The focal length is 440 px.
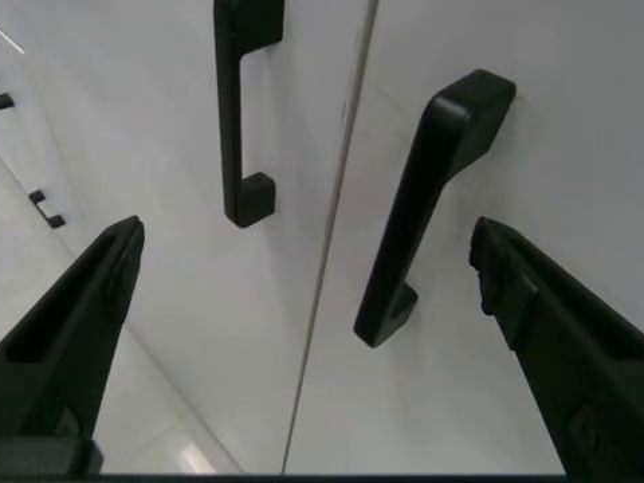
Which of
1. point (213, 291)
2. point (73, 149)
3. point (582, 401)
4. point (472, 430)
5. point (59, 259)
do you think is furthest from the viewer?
point (59, 259)

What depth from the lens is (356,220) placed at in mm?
177

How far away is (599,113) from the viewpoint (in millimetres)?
102

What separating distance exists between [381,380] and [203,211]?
14.8cm

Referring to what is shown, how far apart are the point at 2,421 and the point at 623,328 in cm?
10.5

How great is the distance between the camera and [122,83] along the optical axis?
0.890ft

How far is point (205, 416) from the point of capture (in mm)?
629

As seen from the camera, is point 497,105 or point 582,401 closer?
point 582,401

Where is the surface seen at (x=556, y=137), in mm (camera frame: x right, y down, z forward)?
(56, -25, 111)

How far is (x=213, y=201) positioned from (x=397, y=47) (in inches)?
6.23

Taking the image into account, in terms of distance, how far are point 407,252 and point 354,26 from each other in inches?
2.73

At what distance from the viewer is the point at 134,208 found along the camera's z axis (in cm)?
39.4

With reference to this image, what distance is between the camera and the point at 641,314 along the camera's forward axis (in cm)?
11.7

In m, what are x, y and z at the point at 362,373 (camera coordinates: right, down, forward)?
(0.020, 0.069, 0.232)

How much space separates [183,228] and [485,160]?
24.5 cm

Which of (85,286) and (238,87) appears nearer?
(85,286)

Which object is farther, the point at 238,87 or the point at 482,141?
the point at 238,87

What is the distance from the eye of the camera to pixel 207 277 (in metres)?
0.331

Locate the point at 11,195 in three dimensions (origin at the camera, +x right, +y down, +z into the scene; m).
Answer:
(-0.758, -0.113, 0.991)

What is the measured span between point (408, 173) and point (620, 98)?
46 millimetres

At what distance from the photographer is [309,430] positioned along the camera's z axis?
333 mm

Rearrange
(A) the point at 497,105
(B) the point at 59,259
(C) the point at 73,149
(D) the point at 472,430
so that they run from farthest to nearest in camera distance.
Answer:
(B) the point at 59,259 > (C) the point at 73,149 > (D) the point at 472,430 > (A) the point at 497,105

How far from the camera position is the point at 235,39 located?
0.142 m
